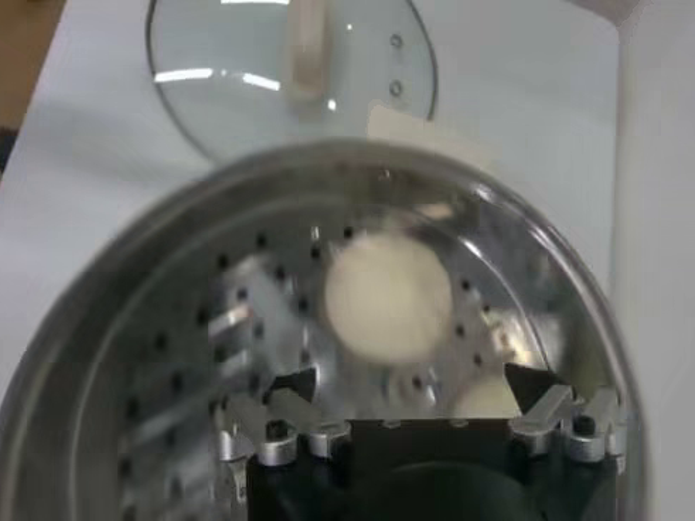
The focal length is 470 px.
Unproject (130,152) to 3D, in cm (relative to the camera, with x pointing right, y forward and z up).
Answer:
(-19.0, 43.2, 9.5)

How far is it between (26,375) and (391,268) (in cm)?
18.0

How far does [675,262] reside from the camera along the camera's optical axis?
438mm

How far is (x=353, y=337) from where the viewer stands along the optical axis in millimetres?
278

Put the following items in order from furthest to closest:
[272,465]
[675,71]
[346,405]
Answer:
[675,71], [346,405], [272,465]

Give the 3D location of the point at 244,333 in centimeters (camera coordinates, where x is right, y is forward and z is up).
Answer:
(-5.9, 27.5, -4.2)

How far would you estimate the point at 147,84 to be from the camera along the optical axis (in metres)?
0.450

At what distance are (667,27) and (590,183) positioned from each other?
0.205m

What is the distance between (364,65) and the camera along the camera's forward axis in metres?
0.497

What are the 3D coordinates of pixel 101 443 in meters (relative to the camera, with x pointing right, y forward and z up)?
(-0.123, 0.243, -0.092)

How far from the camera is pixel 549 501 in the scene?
0.124 metres

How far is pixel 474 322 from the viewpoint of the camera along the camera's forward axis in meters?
0.296

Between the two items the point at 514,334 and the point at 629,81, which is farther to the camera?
the point at 629,81

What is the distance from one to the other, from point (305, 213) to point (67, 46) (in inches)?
12.26

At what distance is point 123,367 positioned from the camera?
0.255m

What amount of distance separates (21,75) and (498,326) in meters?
1.371

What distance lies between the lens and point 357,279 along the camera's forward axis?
0.916 ft

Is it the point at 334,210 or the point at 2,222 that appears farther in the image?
the point at 2,222

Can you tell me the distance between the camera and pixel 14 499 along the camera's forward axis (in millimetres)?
185

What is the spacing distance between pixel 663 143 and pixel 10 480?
60.2 cm

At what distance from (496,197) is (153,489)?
9.30 inches

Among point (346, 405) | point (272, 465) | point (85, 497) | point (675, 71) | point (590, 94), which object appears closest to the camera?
point (272, 465)

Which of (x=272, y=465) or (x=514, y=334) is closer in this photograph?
(x=272, y=465)
